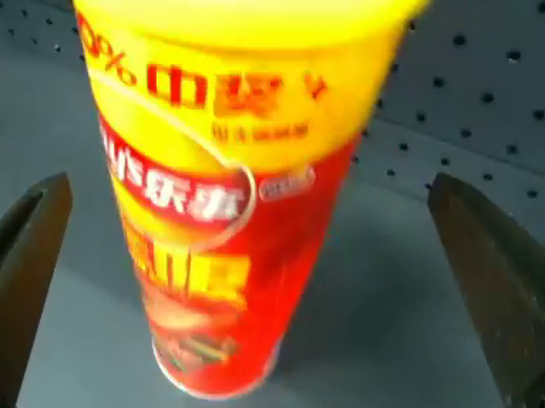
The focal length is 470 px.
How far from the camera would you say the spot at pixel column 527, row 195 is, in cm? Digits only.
29.9

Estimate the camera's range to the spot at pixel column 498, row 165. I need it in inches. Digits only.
11.6

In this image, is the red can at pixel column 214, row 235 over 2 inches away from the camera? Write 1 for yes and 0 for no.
1

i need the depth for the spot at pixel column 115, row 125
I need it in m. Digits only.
0.089

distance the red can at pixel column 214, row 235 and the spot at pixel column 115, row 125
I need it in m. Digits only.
0.034

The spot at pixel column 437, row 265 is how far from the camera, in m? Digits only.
0.296

